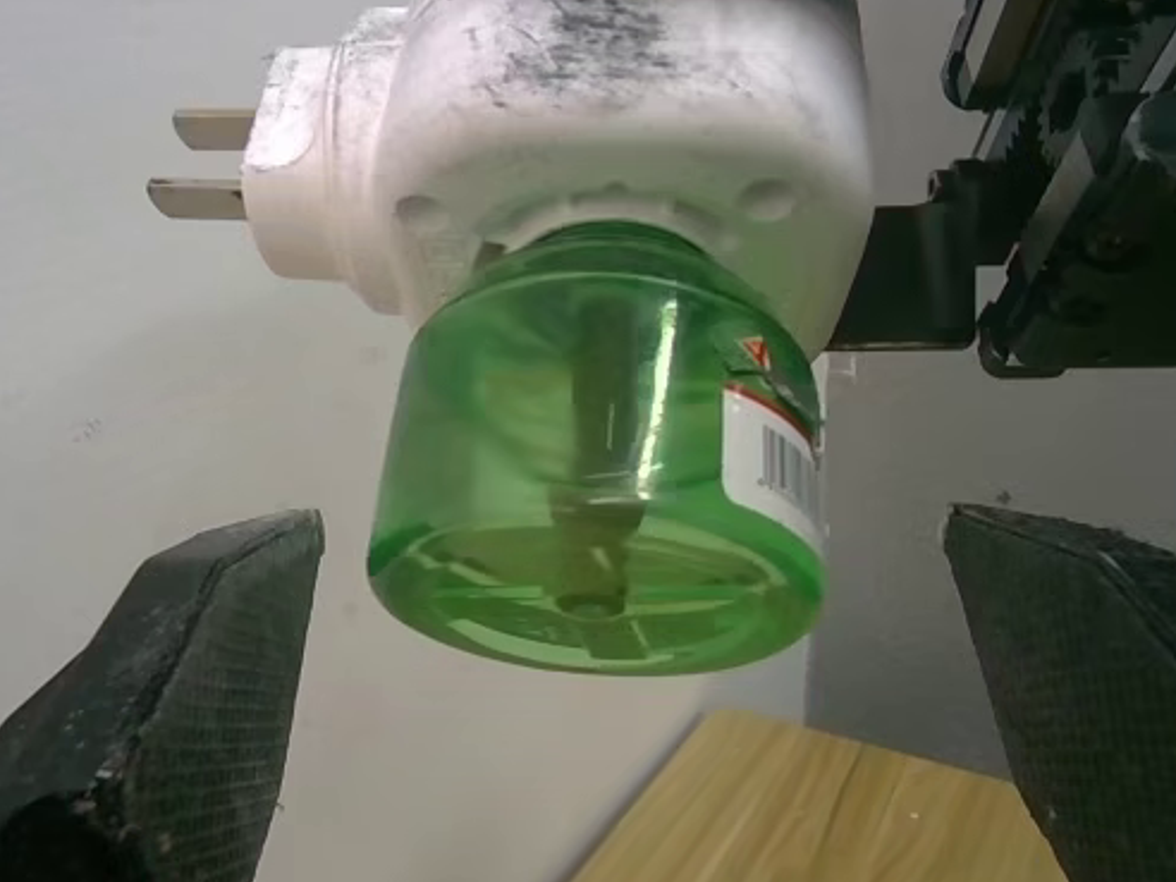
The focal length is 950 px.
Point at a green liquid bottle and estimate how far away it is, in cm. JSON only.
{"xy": [596, 505], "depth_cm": 7.8}
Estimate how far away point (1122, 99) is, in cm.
9.5
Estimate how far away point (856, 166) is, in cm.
9.3
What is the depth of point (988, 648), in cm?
9.7
